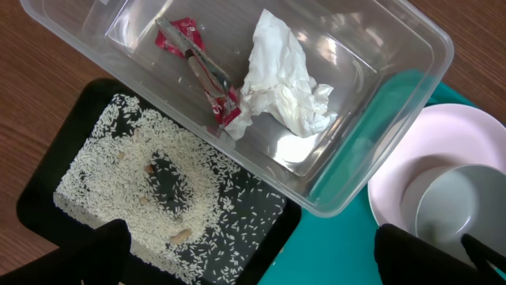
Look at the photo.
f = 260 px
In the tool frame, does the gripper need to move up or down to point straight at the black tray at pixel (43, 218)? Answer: down
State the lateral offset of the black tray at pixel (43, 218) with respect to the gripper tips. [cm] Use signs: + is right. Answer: -24.6
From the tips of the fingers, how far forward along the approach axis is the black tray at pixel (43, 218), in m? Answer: 0.157
